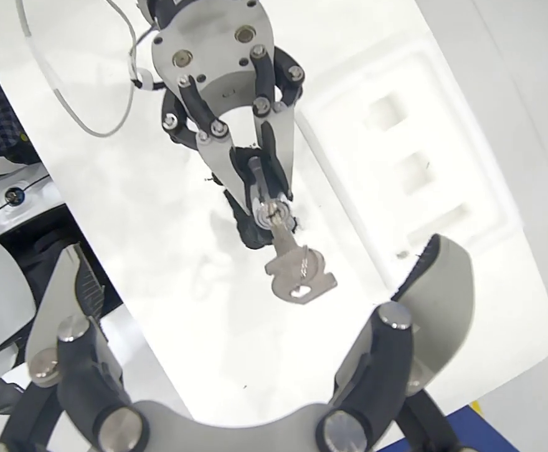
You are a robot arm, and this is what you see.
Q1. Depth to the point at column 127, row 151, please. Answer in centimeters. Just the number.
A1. 42

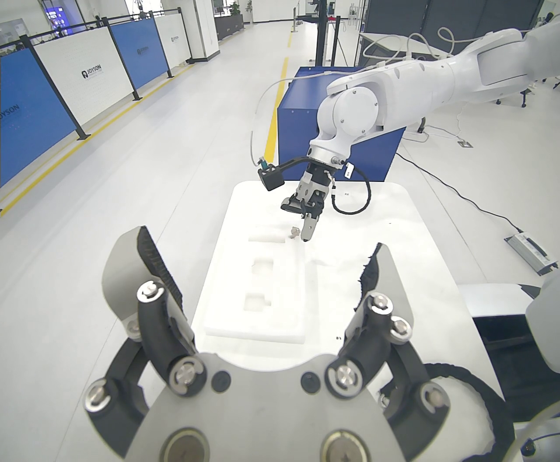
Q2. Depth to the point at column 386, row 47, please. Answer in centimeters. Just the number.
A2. 185

